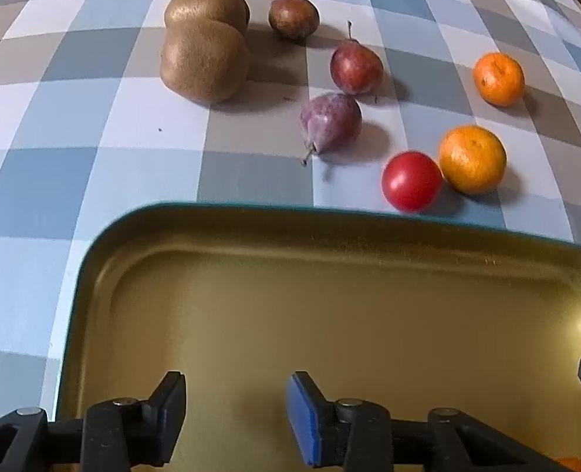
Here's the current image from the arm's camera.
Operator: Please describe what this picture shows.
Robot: The picture shows a gripper over a gold-coloured tray on a checked blue, grey and white surface, with several round brown, dark red, red and orange items resembling fruit or vegetables lying beyond the tray.
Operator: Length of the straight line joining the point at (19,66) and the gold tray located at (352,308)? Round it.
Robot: 0.30m
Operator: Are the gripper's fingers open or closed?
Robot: The gripper's fingers are open, with a gap between them.
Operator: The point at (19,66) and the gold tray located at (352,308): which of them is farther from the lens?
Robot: The point at (19,66)
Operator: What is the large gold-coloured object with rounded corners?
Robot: A tray
